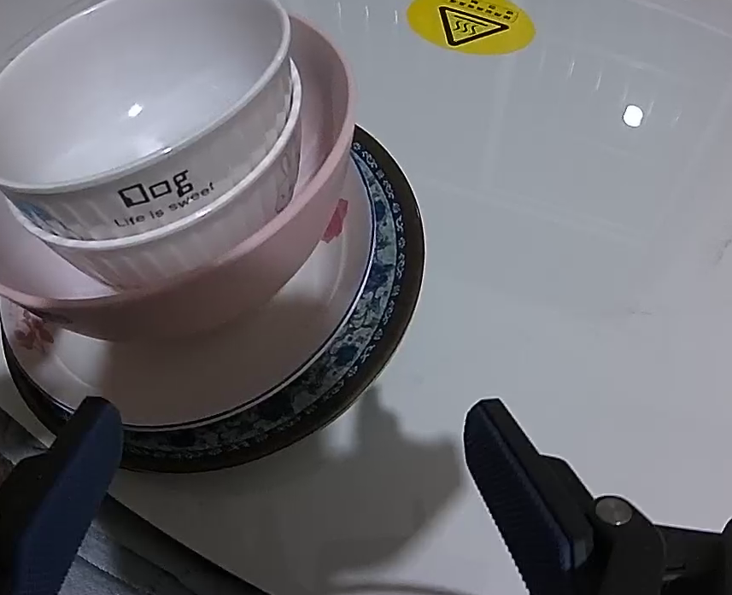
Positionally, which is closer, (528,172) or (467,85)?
(528,172)

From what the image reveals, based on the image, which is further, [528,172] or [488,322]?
[528,172]

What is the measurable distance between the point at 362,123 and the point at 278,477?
0.657ft

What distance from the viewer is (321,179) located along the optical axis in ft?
0.467

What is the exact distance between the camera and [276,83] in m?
0.135

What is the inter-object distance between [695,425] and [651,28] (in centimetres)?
33.1

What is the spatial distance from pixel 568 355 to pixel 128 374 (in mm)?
187

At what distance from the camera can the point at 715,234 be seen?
0.252 meters

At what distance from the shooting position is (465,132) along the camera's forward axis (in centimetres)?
28.8

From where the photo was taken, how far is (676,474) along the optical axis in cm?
19.2

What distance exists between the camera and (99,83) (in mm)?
179

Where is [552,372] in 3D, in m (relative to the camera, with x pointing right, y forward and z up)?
(0.082, 0.218, -0.033)

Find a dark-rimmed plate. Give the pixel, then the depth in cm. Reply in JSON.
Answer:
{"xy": [400, 256], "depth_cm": 21.7}

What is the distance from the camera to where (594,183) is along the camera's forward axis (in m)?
0.269

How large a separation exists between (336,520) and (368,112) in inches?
8.80

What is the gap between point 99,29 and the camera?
17.0 cm

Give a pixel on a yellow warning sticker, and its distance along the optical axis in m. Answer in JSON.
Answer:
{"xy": [470, 20], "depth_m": 0.350}

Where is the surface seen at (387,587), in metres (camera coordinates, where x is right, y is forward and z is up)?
(0.011, 0.177, -0.109)

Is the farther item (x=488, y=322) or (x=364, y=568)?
(x=488, y=322)
